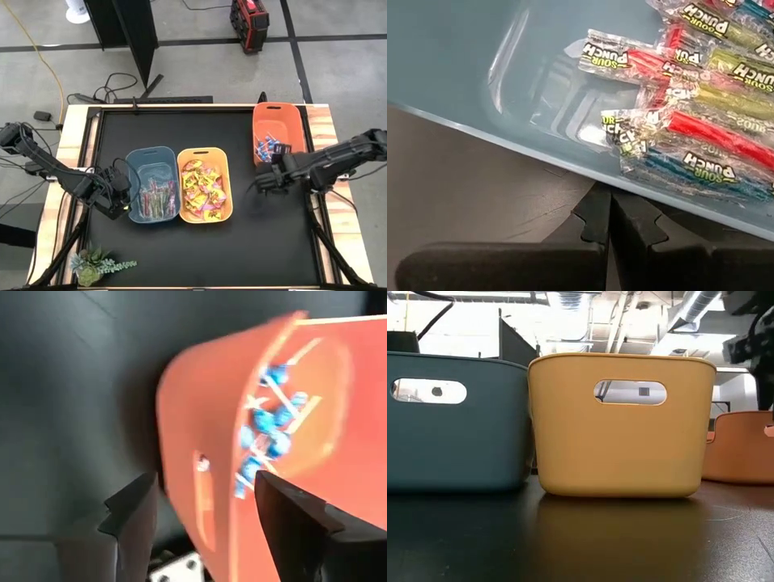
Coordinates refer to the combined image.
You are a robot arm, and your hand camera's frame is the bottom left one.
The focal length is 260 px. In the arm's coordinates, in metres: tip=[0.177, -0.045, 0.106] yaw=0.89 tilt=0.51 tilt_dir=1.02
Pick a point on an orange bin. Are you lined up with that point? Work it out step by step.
Orange bin: at (193, 419)
Going straight down, the gripper lands at: (126, 425)
Gap right in the image ≈ 0.015 m
Gap up in the image ≈ 0.018 m
Image right, in the arm's axes = (cos(yaw), sin(yaw)) = (cos(0.89), sin(0.89)) = (0.629, 0.777)
Image up, in the arm's axes = (-sin(yaw), cos(yaw)) = (-0.777, 0.629)
Move = gap right × image right + gap up × image up = 0.015 × (0.629, 0.777) + 0.018 × (-0.777, 0.629) = (-0.005, 0.023) m
New position = tip + move = (0.177, -0.045) + (-0.005, 0.023) = (0.172, -0.022) m
Length of the move = √((-0.005)² + 0.023²) = 0.024 m
Lined up (within 0.02 m)? 0.024 ≥ 0.02, so no
